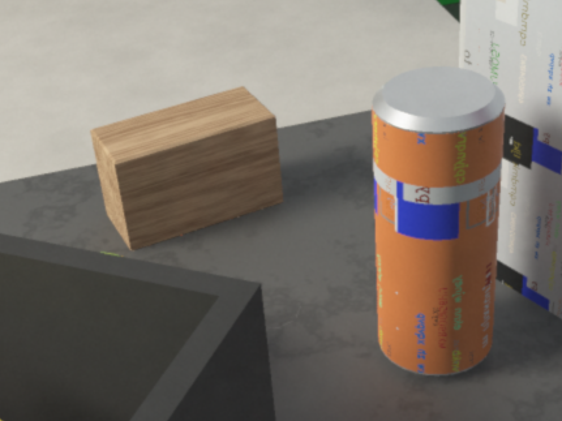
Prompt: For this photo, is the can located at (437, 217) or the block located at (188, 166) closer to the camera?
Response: the can

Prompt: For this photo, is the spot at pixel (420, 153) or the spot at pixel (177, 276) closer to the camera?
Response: the spot at pixel (177, 276)

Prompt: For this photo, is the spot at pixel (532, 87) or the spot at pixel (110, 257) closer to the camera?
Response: the spot at pixel (110, 257)

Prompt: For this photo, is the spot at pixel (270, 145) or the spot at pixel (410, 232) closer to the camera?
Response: the spot at pixel (410, 232)

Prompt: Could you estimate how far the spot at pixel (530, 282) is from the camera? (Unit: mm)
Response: approx. 523 millimeters

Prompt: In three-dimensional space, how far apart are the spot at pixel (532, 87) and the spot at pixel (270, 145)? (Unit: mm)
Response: approx. 171 millimeters

